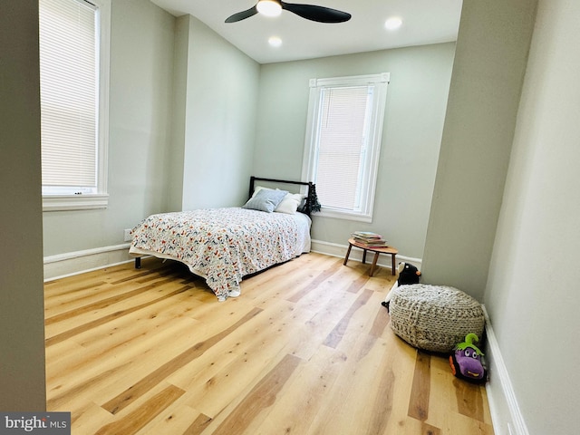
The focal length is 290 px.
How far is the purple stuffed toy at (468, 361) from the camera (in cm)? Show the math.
Edge pixels: (470, 333), (470, 382)
Real size: about 27.9 cm
Size in pixels = 382 - 333 = 49 px
Depth = focal length * real size / size in pixels = 290 * 27.9 / 49 = 165.1 cm
